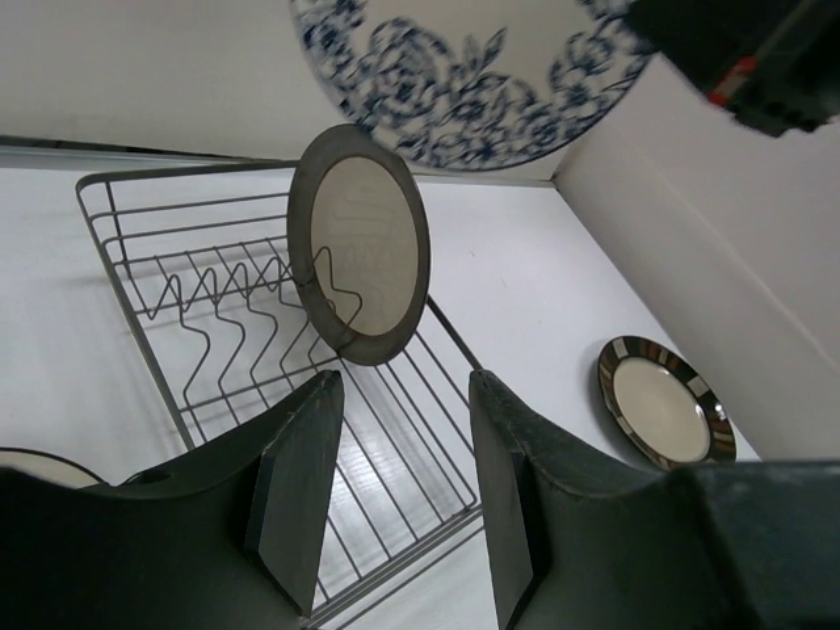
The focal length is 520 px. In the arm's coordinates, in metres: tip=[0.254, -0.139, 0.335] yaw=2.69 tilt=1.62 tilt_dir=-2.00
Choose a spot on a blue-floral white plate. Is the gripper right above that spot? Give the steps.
Blue-floral white plate: pixel (479, 84)
Going straight down, the gripper lands at: (247, 619)
Gap right in the picture ≈ 0.033 m
Gap up in the picture ≈ 0.200 m
Picture right, in the arm's axes = (cos(yaw), sin(yaw)) = (cos(2.69), sin(2.69)) = (-0.900, 0.436)
Picture up, in the arm's axes = (-sin(yaw), cos(yaw)) = (-0.436, -0.900)
Move = gap right * picture right + gap up * picture up = 0.033 * (-0.900, 0.436) + 0.200 * (-0.436, -0.900) = (-0.117, -0.166) m
New position = tip + move = (0.254, -0.139) + (-0.117, -0.166) = (0.137, -0.305) m
Distance to move = sqrt((-0.117)^2 + (-0.166)^2) = 0.203 m
Lined up (within 0.02 m)? 0.203 >= 0.02, so no
